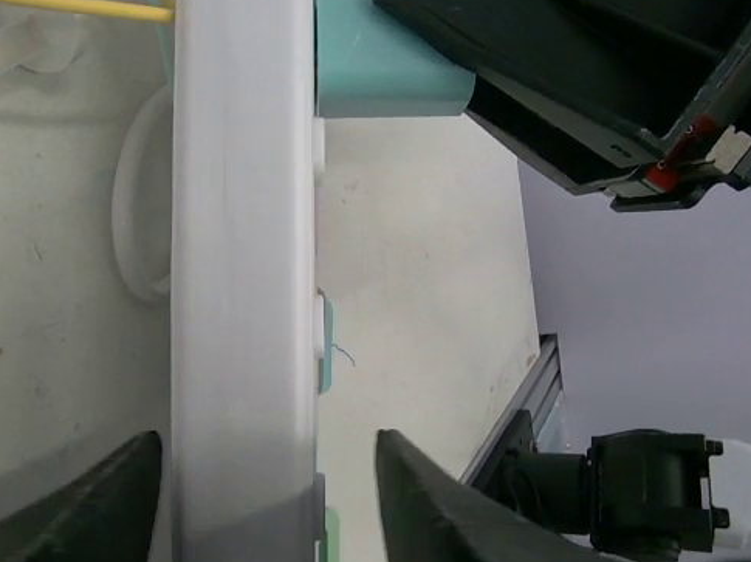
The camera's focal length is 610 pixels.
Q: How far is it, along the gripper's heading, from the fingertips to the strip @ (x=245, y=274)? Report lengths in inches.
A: 0.5in
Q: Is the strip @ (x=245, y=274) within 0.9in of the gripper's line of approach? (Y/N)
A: N
